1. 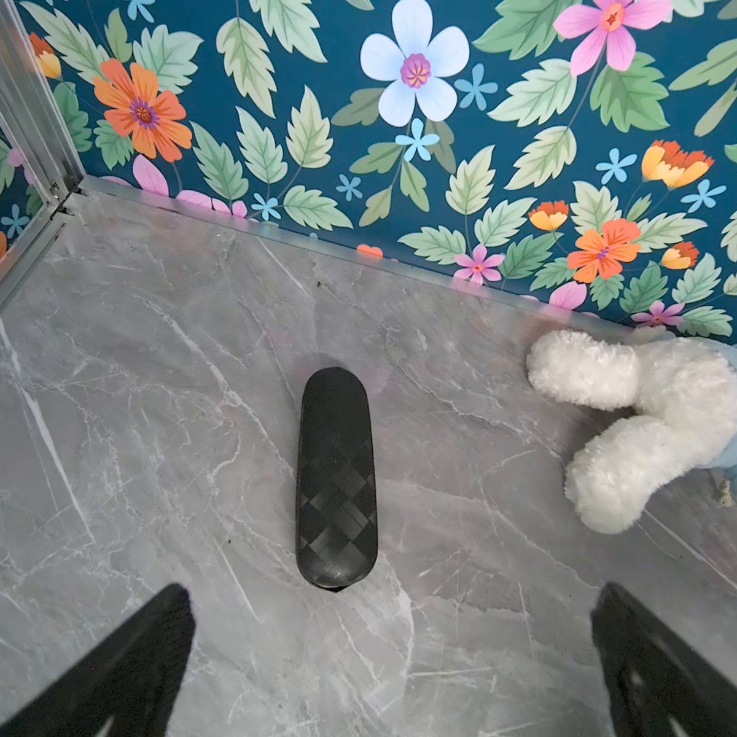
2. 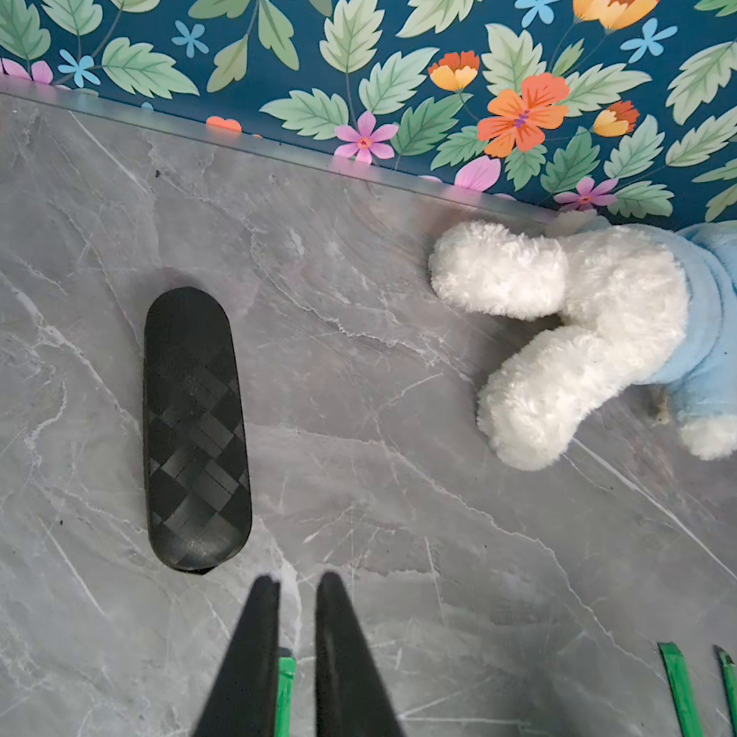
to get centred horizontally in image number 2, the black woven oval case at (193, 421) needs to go right.
